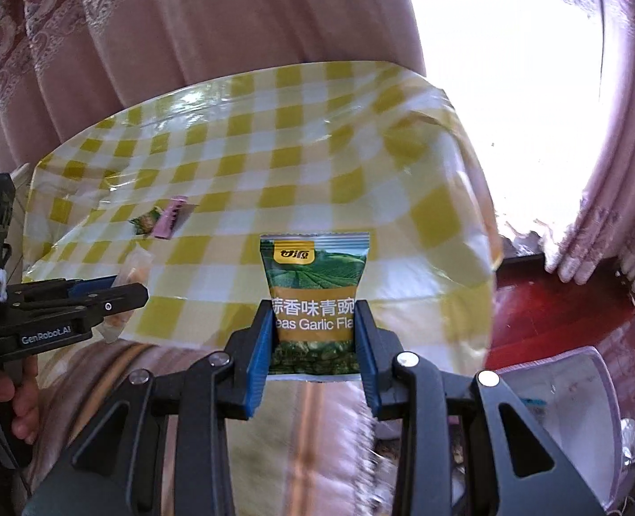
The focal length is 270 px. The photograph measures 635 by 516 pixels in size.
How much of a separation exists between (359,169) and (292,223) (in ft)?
0.408

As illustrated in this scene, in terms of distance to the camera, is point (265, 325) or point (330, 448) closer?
point (265, 325)

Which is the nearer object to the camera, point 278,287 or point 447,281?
point 278,287

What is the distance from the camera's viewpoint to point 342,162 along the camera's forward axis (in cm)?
40.6

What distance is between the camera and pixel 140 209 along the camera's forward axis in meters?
0.447

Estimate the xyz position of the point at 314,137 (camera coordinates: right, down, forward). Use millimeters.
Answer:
(-6, -217, 464)

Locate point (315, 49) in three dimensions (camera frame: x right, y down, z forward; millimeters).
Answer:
(-2, -440, 461)

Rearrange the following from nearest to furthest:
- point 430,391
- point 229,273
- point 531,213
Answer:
point 430,391
point 229,273
point 531,213

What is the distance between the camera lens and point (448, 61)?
21.30 inches

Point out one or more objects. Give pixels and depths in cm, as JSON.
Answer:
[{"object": "striped cloth", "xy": [310, 428], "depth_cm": 13.9}, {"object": "green garlic-pea packet", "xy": [314, 291], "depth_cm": 10.9}]

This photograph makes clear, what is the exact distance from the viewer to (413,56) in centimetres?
35.2

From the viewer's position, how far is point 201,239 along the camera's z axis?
1.166ft

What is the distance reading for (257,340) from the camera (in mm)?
91

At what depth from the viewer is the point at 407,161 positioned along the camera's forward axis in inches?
11.89

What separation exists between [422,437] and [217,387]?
0.189 feet

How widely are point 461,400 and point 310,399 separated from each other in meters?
0.109

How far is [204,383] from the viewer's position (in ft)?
0.224

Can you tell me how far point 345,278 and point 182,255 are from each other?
0.985 ft
